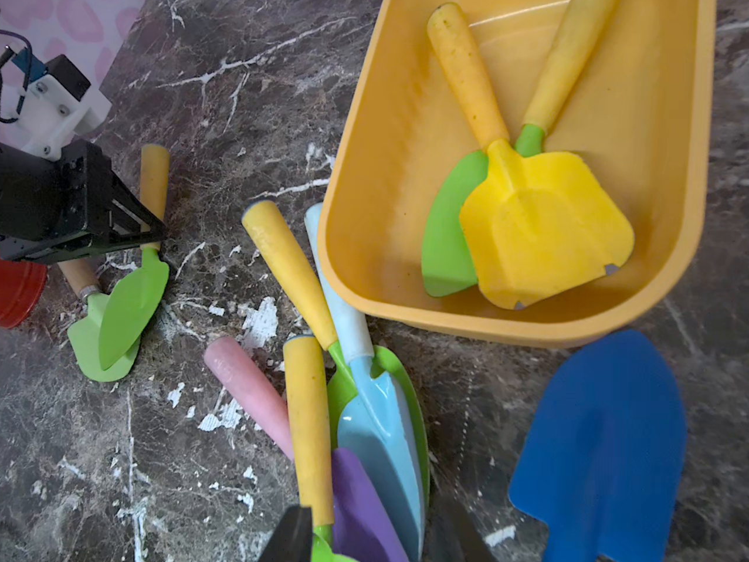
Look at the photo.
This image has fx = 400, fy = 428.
Does the gripper move toward the yellow shovel at pixel <546, 230> when it travels right? Answer yes or no.

yes

Which direction, right or left, would a robot push the blue shovel at pixel <597, 474> to get it to the yellow handle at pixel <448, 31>?

left

Where is the blue shovel at pixel <597, 474> vertically in the frame compared to the yellow shovel at pixel <546, 230>, up or down?

down

To get the yellow handle onto the yellow shovel at pixel <546, 230>, is the required image direction down or up?

down

